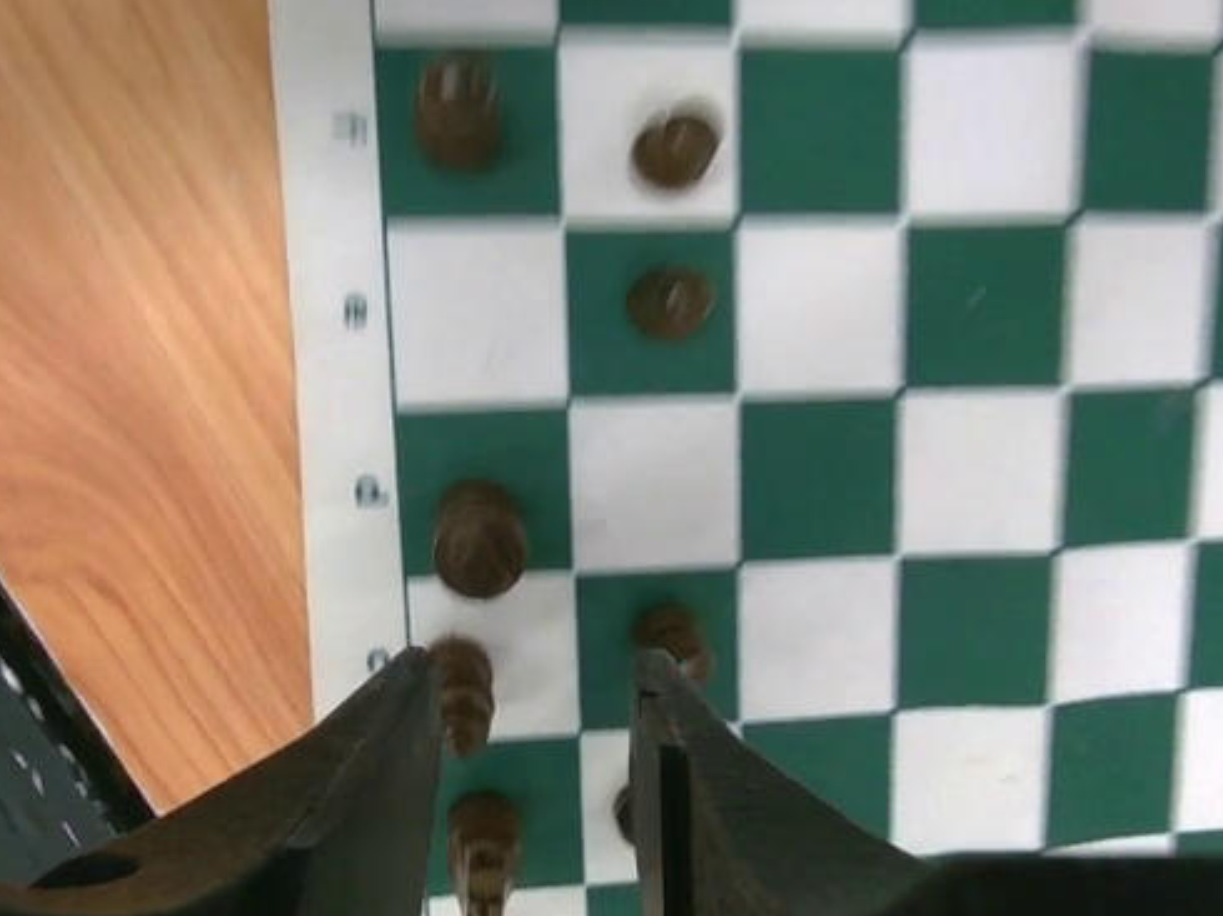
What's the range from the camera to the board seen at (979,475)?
24.3 cm

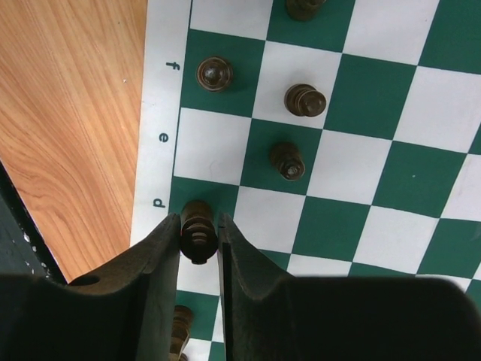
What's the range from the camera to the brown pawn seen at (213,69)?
12.2 cm

